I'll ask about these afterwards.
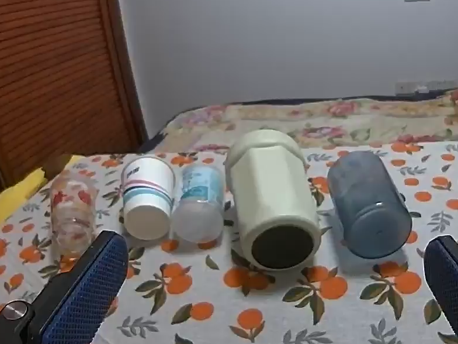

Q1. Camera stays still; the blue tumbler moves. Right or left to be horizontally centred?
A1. Left

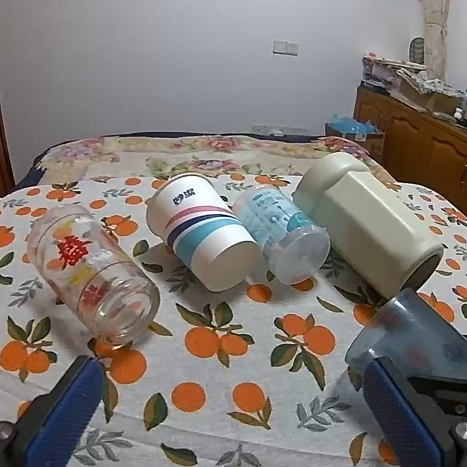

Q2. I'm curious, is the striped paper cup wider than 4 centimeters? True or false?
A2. True

